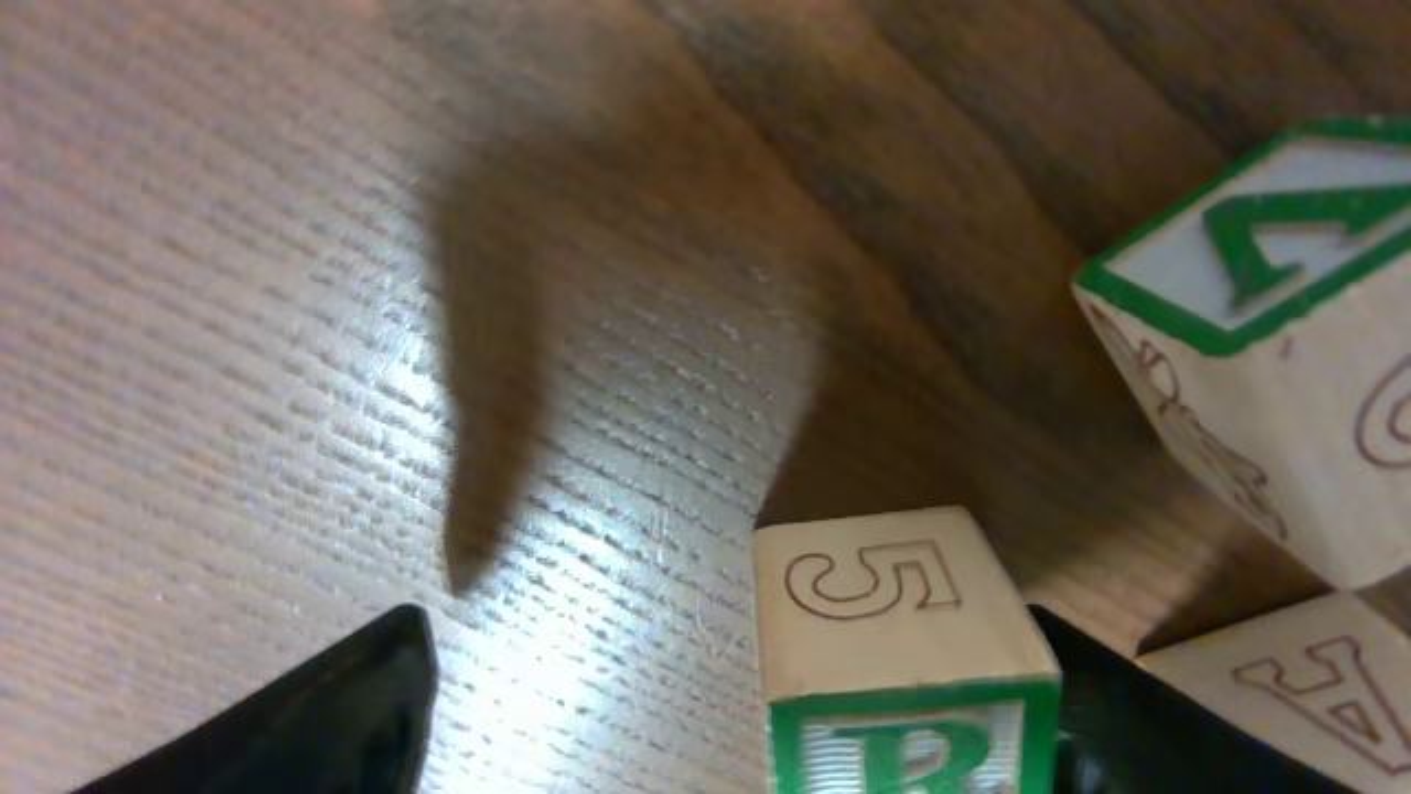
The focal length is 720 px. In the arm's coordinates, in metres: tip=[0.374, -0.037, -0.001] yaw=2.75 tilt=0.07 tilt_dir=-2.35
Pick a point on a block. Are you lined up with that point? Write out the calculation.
Block: pixel (909, 669)
Spot straight below the gripper: (702, 605)
Error right in the image ≈ 0.020 m
Error up in the image ≈ 0.014 m (as if seen from straight overhead; perspective puts the point's pixel below the landing spot)
Image right, in the arm's axes = (cos(yaw), sin(yaw)) = (cos(2.75), sin(2.75)) = (-0.924, 0.382)
Image up, in the arm's axes = (-sin(yaw), cos(yaw)) = (-0.382, -0.924)
Move = error right × image right + error up × image up = 0.020 × (-0.924, 0.382) + 0.014 × (-0.382, -0.924) = (-0.024, -0.005) m
New position = tip + move = (0.374, -0.037) + (-0.024, -0.005) = (0.350, -0.042) m
Distance to move = √((-0.024)² + (-0.005)²) = 0.025 m
Lined up (within 0.02 m)? 0.025 ≥ 0.02, so no
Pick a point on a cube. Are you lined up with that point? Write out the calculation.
Cube: pixel (1295, 673)
Spot straight below the gripper: (702, 605)
Error right in the image ≈ 0.078 m
Error up in the image ≈ -0.001 m
Image right, in the arm's axes = (cos(yaw), sin(yaw)) = (cos(2.75), sin(2.75)) = (-0.924, 0.382)
Image up, in the arm's axes = (-sin(yaw), cos(yaw)) = (-0.382, -0.924)
Move = error right × image right + error up × image up = 0.078 × (-0.924, 0.382) + (-0.001) × (-0.382, -0.924) = (-0.072, 0.031) m
New position = tip + move = (0.374, -0.037) + (-0.072, 0.031) = (0.302, -0.006) m
Distance to move = √((-0.072)² + 0.031²) = 0.078 m
Lined up (within 0.02 m)? 0.078 ≥ 0.02, so no
